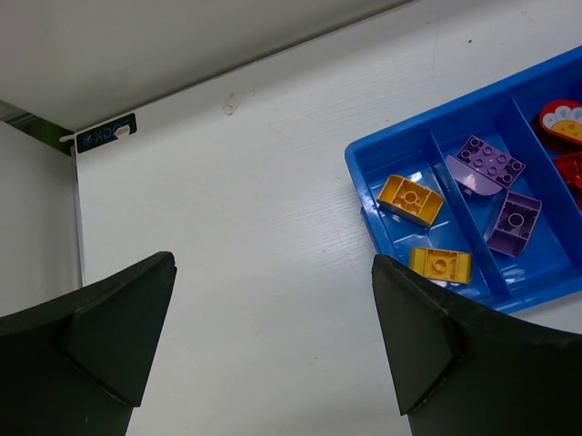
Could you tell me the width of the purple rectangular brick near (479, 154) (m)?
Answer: about 0.031 metres
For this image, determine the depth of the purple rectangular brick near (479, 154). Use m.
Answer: about 0.384 metres
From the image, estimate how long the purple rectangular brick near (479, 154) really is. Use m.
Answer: about 0.063 metres
